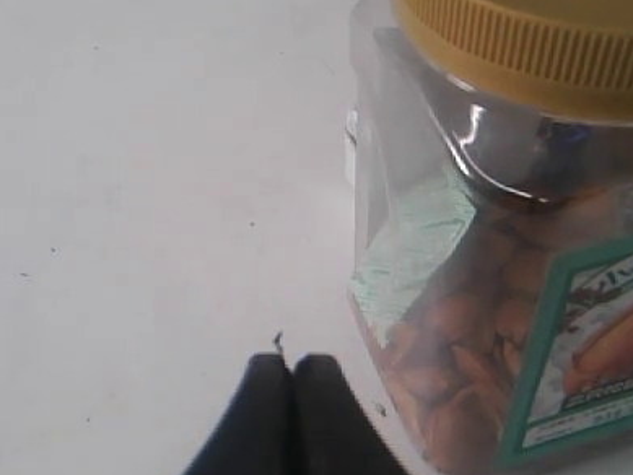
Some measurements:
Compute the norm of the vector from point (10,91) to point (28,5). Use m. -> Straight line: 0.083 m.
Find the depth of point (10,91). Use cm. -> Approximately 39.2 cm.
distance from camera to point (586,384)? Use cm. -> I'd say 21.9 cm.
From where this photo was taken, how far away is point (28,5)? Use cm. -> Approximately 44.8 cm.
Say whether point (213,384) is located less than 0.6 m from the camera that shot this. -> yes
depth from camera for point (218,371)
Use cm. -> Close to 27.9 cm.
